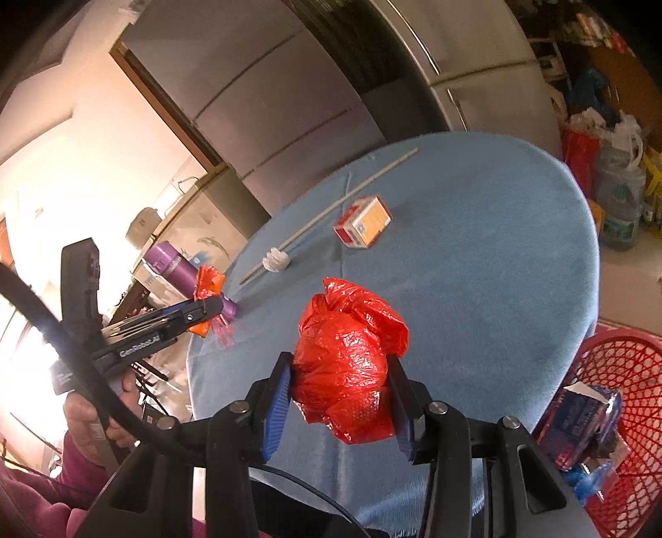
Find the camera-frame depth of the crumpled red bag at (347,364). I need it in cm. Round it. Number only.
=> 10
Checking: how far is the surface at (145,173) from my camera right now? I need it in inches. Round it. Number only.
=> 56
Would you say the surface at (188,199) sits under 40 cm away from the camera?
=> No
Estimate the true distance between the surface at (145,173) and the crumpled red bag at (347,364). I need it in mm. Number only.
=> 2209
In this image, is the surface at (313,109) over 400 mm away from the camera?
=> Yes
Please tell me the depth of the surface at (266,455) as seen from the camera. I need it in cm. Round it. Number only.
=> 6
